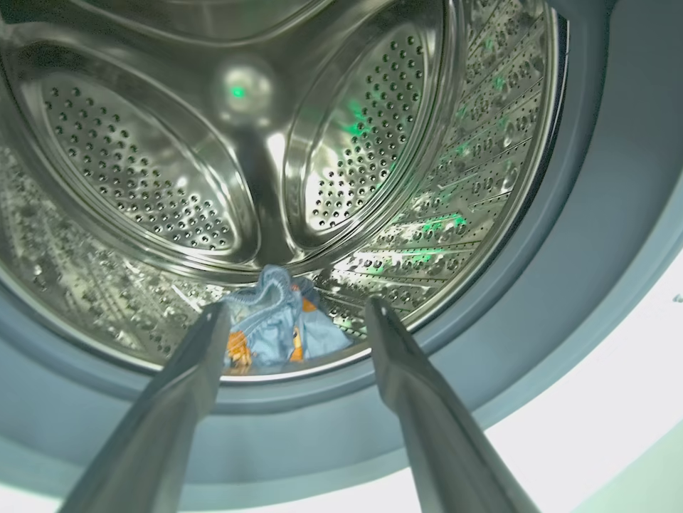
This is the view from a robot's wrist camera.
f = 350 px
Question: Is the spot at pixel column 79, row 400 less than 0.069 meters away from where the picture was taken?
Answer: No

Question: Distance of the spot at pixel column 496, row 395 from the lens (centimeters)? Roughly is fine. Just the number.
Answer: 20

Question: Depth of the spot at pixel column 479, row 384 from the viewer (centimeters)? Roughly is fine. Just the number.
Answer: 21

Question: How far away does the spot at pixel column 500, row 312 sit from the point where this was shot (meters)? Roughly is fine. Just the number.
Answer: 0.22

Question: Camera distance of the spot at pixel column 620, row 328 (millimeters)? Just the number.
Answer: 192

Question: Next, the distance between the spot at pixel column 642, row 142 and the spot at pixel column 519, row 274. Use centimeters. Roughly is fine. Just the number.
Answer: 10

